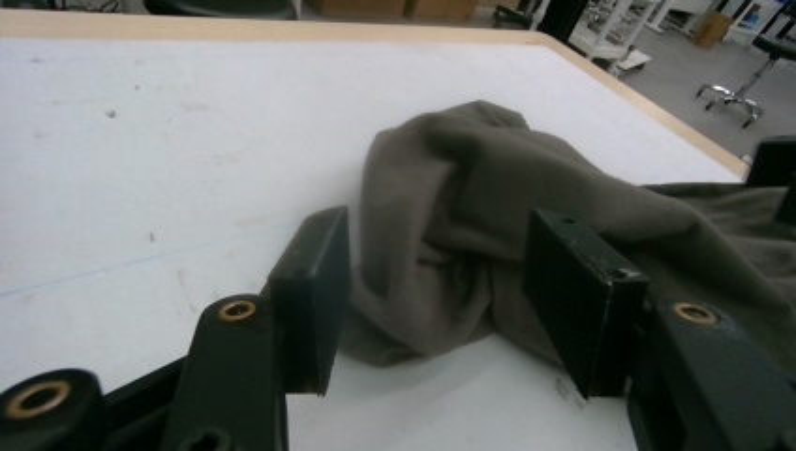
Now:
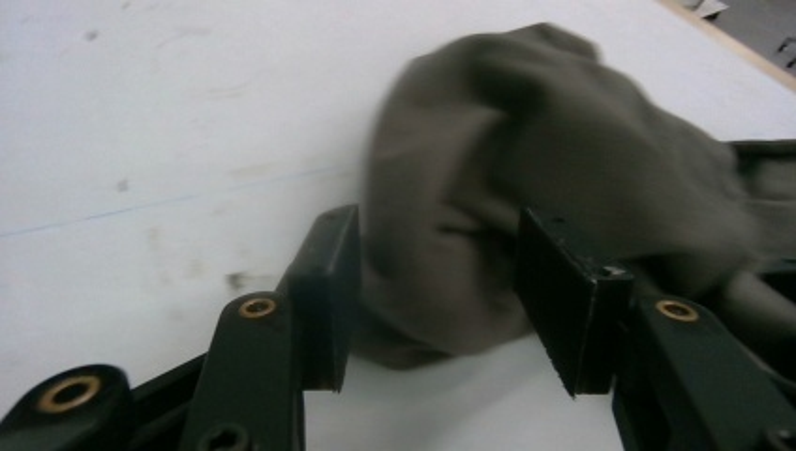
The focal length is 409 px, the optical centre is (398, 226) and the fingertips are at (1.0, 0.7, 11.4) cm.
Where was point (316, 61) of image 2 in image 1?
[298, 131]
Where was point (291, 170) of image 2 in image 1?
[286, 220]
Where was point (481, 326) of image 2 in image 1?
[443, 330]
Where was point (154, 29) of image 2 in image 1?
[162, 106]
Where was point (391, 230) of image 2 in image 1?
[382, 261]
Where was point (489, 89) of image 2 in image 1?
[444, 148]
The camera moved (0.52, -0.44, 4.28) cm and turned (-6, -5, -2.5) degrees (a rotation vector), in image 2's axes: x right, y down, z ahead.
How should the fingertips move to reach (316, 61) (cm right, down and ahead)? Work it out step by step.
In image 1: (298, 131)
Lens distortion: small
Without the rotation = (298, 131) rotated by (6, 5, 2.5) degrees = (338, 83)
Parallax in x = 338 - 316 = 22 px
Pixels from centre = 338 - 398 = -60 px
Depth = (focal length * move right - pixels from centre * move ahead) / parallax = (409 * 0.52 - (-60) * 4.28) / 22 = (212.68 - (-256.8)) / 22 = 469.48 / 22 = 21.3 cm
Right of the camera = (x - centre x) * depth / focal length = (316 - 398) * 21.3 / 409 = -4.3 cm
Down from the camera = (y - centre y) * depth / focal length = (61 - 226) * 21.3 / 409 = -8.6 cm
Offset = (right, down, depth) - fingertips = (-4.3, -8.6, 21.3) - (1.0, 0.7, 11.4) = (-5.3, -9.3, 9.9) cm
Would the fingertips close on that exact spot? no
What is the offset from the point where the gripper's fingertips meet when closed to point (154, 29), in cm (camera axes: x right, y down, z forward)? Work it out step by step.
In image 1: (162, 106)
Lens distortion: small
Without the rotation = (162, 106) rotated by (6, 5, 2.5) degrees = (206, 55)
Parallax in x = 206 - 154 = 52 px
Pixels from centre = 206 - 398 = -192 px
Depth = (focal length * move right - pixels from centre * move ahead) / parallax = (409 * 0.52 - (-192) * 4.28) / 52 = (212.68 - (-821.76)) / 52 = 1034.44 / 52 = 19.9 cm
Right of the camera ≈ -12.0 cm
Down from the camera ≈ -9.8 cm
Offset = (right, down, depth) - fingertips = (-12.0, -9.8, 19.9) - (1.0, 0.7, 11.4) = (-13.0, -10.5, 8.5) cm
Would the fingertips close on that exact spot? no
